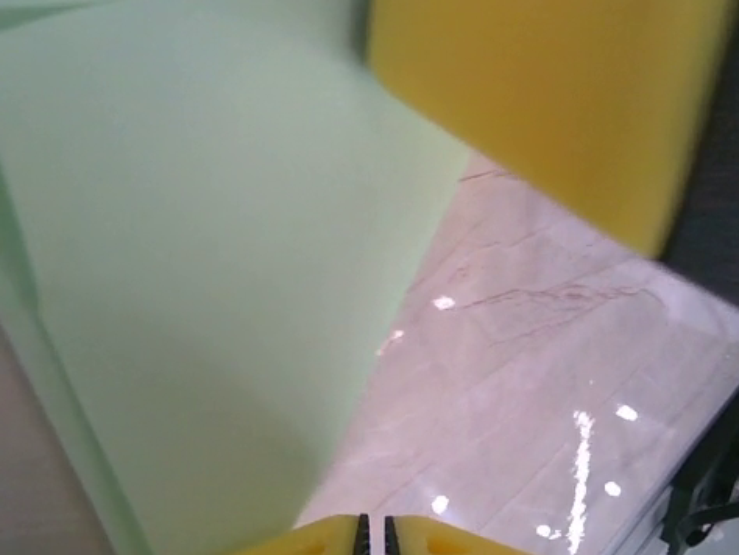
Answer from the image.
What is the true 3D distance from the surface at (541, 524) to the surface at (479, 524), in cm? approx. 4.2 cm
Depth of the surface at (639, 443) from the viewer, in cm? approx. 22.1 cm
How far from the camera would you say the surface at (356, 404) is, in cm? approx. 9.8 cm
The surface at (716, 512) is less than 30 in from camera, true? yes
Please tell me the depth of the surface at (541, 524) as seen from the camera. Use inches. approx. 7.0 in
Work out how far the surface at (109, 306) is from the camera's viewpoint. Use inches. approx. 2.5 in
